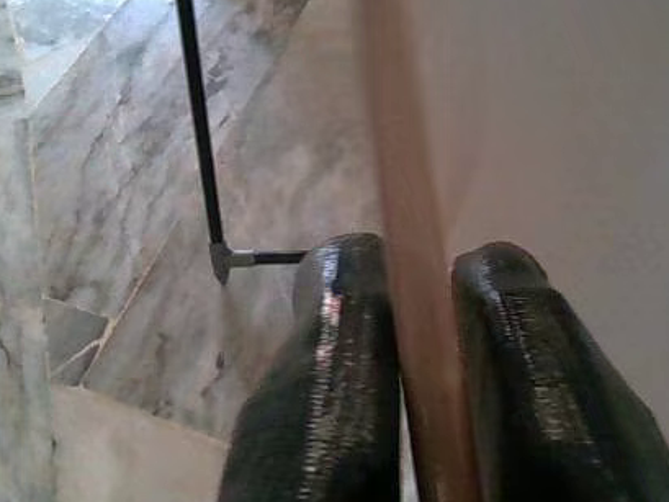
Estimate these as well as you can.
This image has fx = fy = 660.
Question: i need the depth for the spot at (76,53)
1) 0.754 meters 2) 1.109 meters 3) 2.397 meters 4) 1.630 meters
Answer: 2)

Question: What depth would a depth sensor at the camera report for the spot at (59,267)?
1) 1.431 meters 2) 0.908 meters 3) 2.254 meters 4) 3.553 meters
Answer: 2)

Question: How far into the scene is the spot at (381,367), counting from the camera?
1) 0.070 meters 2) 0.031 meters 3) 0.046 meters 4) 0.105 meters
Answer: 1)

